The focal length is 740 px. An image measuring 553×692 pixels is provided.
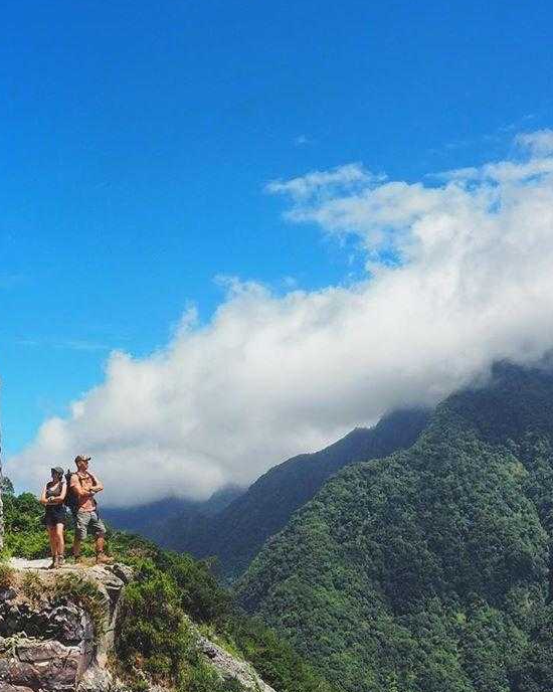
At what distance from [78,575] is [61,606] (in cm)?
68

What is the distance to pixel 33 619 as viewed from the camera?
47.7 ft

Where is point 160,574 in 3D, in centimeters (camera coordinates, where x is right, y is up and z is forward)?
(-336, -642, 2147)

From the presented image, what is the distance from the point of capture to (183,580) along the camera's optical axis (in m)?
56.1

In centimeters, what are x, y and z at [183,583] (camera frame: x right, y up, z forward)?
(-698, -1725, 5561)

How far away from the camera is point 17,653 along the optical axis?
46.5ft

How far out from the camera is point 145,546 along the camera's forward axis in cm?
5590

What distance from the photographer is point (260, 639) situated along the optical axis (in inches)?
2698

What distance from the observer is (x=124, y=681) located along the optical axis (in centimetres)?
1868

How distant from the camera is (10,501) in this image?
162 ft

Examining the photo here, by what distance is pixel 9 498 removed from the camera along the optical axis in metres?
49.3

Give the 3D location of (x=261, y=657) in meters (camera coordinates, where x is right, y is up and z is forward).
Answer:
(-1.37, -25.02, 62.39)

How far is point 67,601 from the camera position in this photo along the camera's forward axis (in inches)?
591
